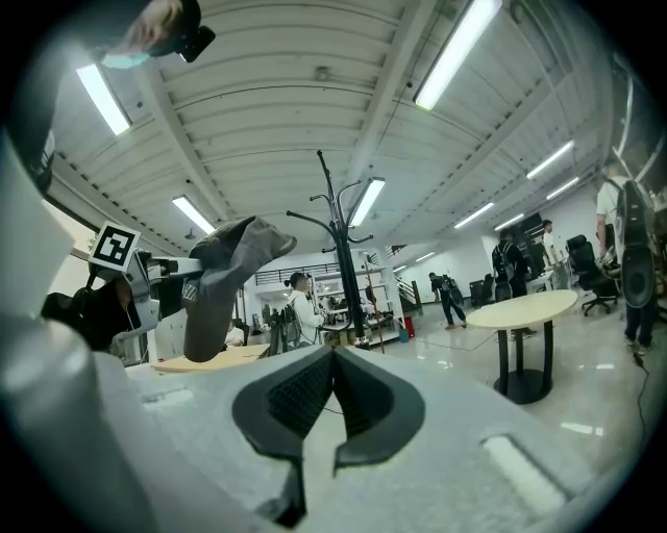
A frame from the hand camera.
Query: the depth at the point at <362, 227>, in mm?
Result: The depth is 3731 mm.
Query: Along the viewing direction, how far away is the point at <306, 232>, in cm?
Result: It's 352.6 cm away.
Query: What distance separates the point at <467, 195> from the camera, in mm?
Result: Close to 2669 mm.
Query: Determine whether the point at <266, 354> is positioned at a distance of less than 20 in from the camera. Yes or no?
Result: no
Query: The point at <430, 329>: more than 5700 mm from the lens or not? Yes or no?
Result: no
